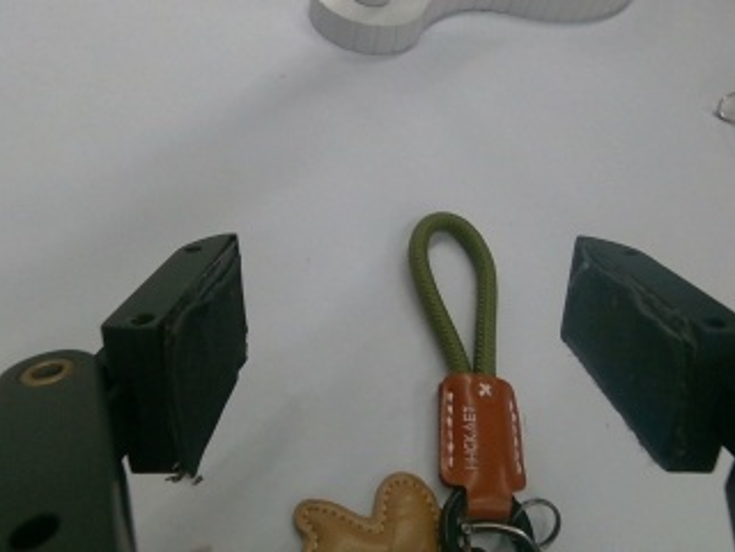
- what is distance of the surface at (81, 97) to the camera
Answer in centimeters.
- 20.0 centimeters
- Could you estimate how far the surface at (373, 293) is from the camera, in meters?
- 0.177 meters
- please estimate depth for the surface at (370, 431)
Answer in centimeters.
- 15.3 centimeters
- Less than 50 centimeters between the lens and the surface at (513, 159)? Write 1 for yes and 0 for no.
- 1
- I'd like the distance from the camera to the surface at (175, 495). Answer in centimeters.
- 13.6 centimeters
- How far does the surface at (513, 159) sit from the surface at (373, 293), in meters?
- 0.096 meters
